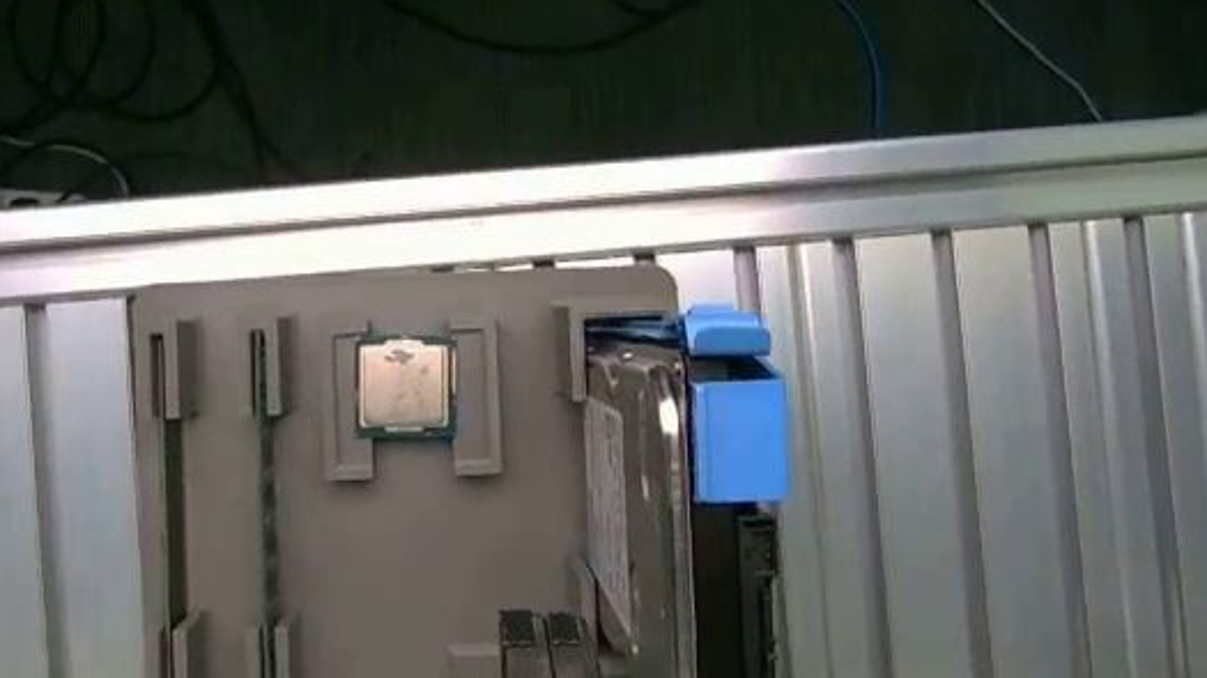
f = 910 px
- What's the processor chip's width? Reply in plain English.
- Approximately 3.5 cm.
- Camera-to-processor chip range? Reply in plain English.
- Roughly 33.3 cm.
